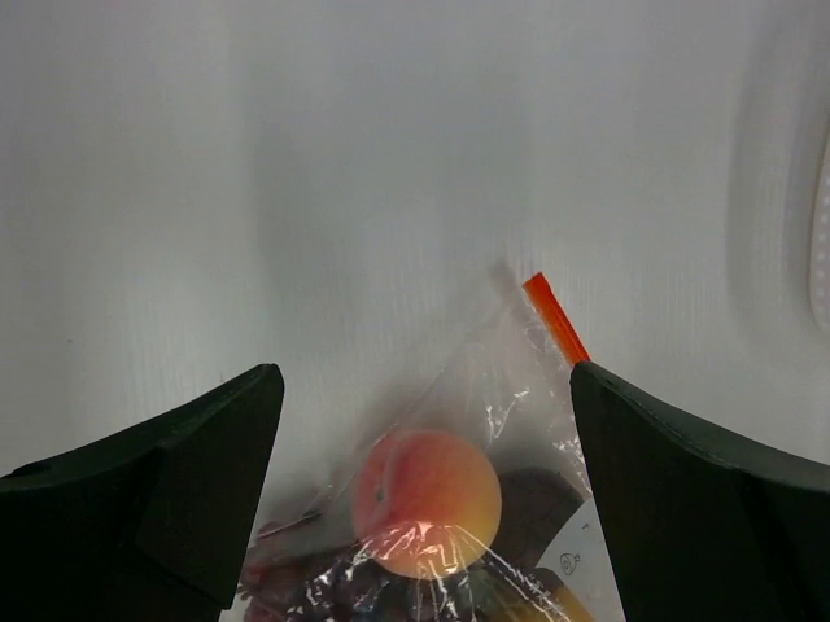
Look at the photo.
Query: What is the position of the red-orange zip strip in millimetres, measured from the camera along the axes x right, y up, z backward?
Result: (68, 14, -297)
